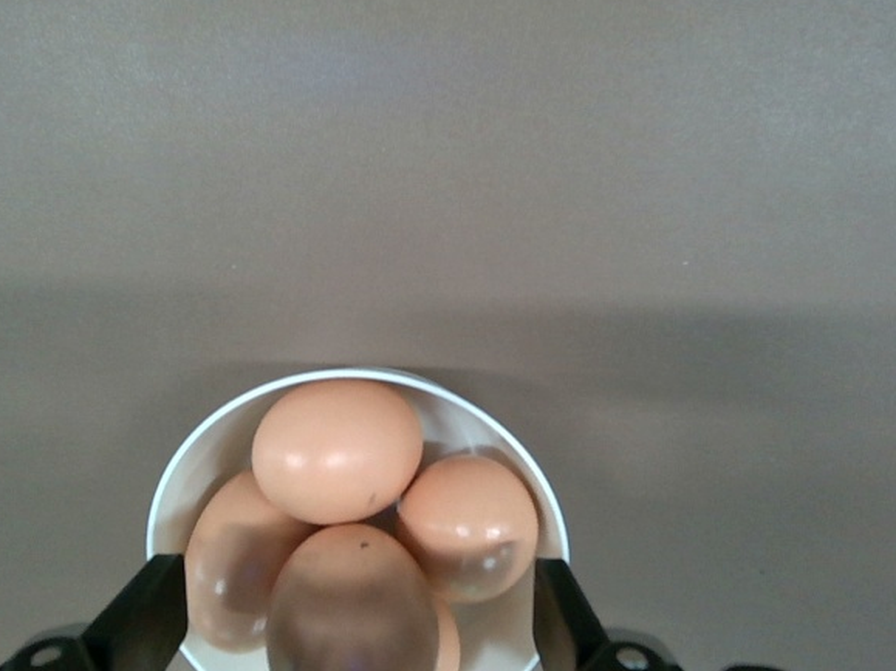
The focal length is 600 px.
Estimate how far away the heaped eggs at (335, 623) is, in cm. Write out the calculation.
Actual size: about 4.2 cm
Opposite edges: (266, 623), (437, 623)
Size in pixels = 437 - 266 = 171 px
Distance = focal length * actual size / size in pixels = 600 * 4.2 / 171 = 14.7 cm
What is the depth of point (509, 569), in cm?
16.4
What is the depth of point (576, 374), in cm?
19.9
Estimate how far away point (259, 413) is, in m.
0.177
